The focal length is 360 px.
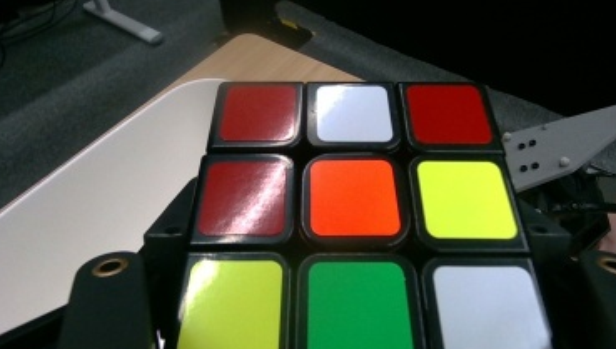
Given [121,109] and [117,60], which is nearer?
[121,109]

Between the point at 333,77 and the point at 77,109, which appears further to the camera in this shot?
the point at 77,109

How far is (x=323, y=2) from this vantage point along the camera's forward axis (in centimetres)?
169.1

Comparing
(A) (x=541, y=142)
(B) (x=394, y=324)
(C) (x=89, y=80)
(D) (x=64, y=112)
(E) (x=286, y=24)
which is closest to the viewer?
(B) (x=394, y=324)

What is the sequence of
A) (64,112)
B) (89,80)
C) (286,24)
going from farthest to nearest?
(286,24) > (89,80) > (64,112)

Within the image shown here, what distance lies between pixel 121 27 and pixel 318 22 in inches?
36.72

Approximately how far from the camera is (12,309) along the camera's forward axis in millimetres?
214

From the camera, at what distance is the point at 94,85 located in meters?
1.434

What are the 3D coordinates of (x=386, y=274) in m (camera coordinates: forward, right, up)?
(0.064, 0.014, -0.018)

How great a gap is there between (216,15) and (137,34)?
0.387 m

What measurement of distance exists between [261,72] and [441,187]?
460mm

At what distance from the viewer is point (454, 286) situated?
6.3 centimetres

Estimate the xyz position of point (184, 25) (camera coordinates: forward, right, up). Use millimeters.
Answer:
(1725, -595, 715)

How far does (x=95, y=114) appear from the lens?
1.341 meters

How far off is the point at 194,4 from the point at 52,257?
1.918 metres

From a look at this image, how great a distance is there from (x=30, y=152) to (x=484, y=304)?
152.3cm

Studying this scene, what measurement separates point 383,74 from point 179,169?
4.593 feet

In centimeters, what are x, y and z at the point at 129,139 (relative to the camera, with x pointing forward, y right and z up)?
(23.5, -11.8, 2.3)

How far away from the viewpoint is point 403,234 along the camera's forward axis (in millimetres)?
68

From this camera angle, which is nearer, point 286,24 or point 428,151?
point 428,151

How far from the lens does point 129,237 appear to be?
0.912 feet

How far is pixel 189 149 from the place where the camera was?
28.8 centimetres

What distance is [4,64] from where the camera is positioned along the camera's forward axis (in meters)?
1.492
